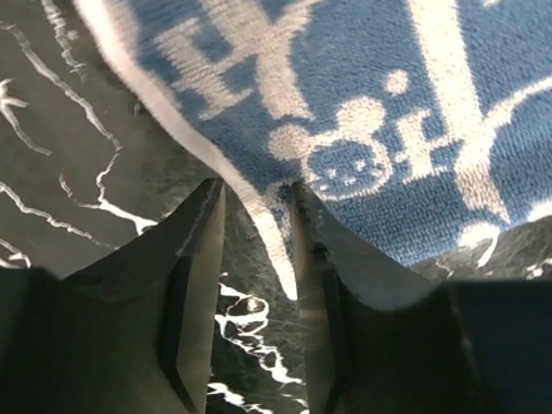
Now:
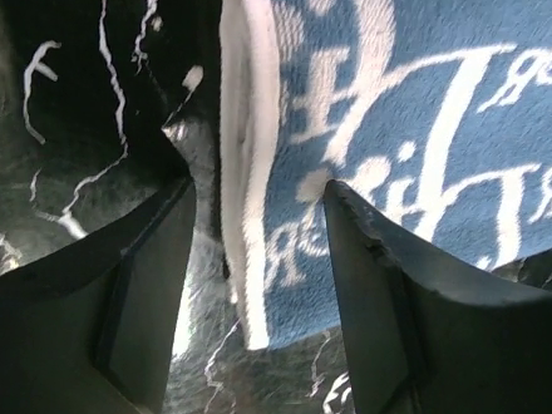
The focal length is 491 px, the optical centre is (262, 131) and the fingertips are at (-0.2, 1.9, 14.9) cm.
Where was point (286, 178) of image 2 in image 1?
[236, 149]
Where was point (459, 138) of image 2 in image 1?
[478, 45]
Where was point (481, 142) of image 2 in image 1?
[524, 38]
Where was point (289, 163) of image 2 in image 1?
[226, 134]
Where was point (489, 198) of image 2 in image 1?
out of view
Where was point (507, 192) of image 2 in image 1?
out of view
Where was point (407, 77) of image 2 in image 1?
[311, 11]
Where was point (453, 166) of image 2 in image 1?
[488, 79]
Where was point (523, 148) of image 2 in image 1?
out of view
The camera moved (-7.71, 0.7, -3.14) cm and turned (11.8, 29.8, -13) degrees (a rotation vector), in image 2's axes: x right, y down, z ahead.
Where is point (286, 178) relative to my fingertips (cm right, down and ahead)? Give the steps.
In image 1: (236, 149)
Lens distortion: small
With the camera's turn undone = (236, 149) rotated by (-11.8, -29.8, 13) degrees = (-77, 226)
Shift in x = -77 − 286 = -363 px
Pixels from centre = -77 − 262 = -339 px
Depth = (focal length × move right − pixels from centre × move ahead) ÷ shift = (491 × (-7.71) − (-339) × (-3.14)) ÷ (-363) = (-3785.61 − 1064.46) ÷ (-363) = -4850.07 ÷ (-363) = 13.4 cm
Right of the camera = (x − centre x) × depth ÷ focal length = (286 − 262) × 13.4 ÷ 491 = 0.7 cm
Down from the camera = (y − centre y) × depth ÷ focal length = (178 − 131) × 13.4 ÷ 491 = 1.3 cm
Offset = (right, down, depth) − fingertips = (0.7, 1.3, 13.4) − (-0.2, 1.9, 14.9) = (0.9, -0.6, -1.5) cm
Would closing now pinch that exact spot? maybe
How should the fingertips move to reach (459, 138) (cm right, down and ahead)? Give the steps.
In image 1: (478, 45)
Lens distortion: small
With the camera's turn undone = (478, 45) rotated by (-11.8, -29.8, 13) degrees = (212, 169)
Shift in x = 212 − 459 = -247 px
Pixels from centre = 212 − 262 = -50 px
Depth = (focal length × move right − pixels from centre × move ahead) ÷ shift = (491 × (-7.71) − (-50) × (-3.14)) ÷ (-247) = (-3785.61 − 157) ÷ (-247) = -3942.61 ÷ (-247) = 16.0 cm
Right of the camera = (x − centre x) × depth ÷ focal length = (459 − 262) × 16.0 ÷ 491 = 6.4 cm
Down from the camera = (y − centre y) × depth ÷ focal length = (138 − 131) × 16.0 ÷ 491 = 0.2 cm
Offset = (right, down, depth) − fingertips = (6.4, 0.2, 16.0) − (-0.2, 1.9, 14.9) = (6.6, -1.7, 1.1) cm
Would closing now pinch that exact spot? no
